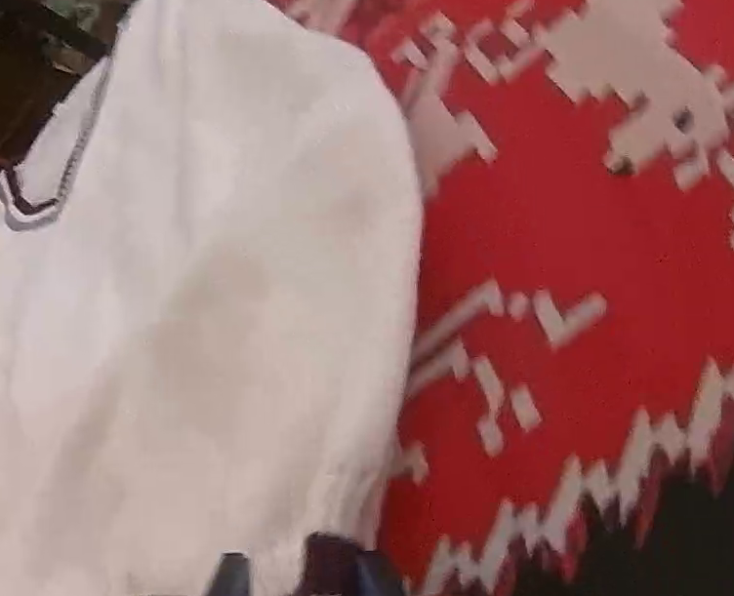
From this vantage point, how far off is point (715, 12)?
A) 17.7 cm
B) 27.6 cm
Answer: A
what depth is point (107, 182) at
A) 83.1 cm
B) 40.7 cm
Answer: B
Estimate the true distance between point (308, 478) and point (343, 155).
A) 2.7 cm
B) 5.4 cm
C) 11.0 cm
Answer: C
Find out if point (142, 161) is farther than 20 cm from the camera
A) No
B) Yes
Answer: B
